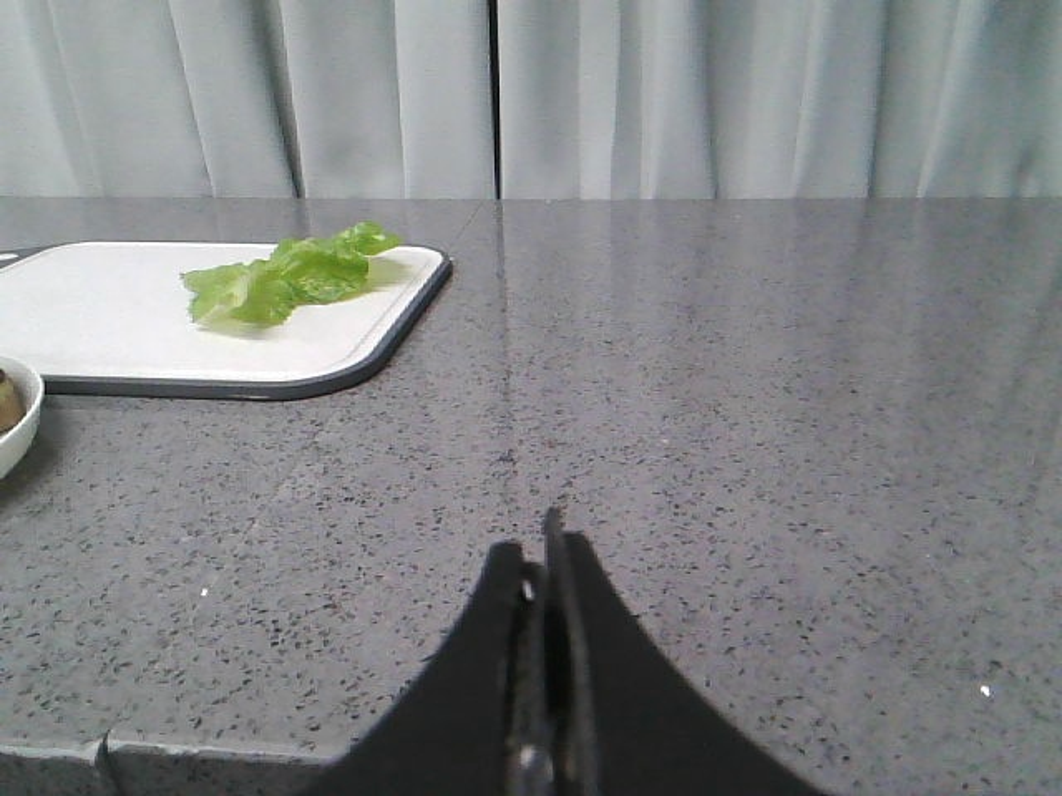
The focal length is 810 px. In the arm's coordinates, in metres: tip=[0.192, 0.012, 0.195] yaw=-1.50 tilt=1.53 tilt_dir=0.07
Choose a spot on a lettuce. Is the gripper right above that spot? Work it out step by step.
Lettuce: pixel (284, 274)
Where the gripper would land: below the image
Offset right in the image ≈ -0.156 m
Offset up in the image ≈ 0.392 m
Image right, in the arm's axes = (cos(yaw), sin(yaw)) = (cos(-1.50), sin(-1.50)) = (0.071, -0.997)
Image up, in the arm's axes = (-sin(yaw), cos(yaw)) = (0.997, 0.071)
Move = offset right × image right + offset up × image up = -0.156 × (0.071, -0.997) + 0.392 × (0.997, 0.071) = (0.380, 0.183) m
Target = tip + move = (0.192, 0.012) + (0.380, 0.183) = (0.572, 0.195) m
Length of the move = √(0.380² + 0.183²) = 0.422 m
Lined up (within 0.02 m)? 0.422 ≥ 0.02, so no
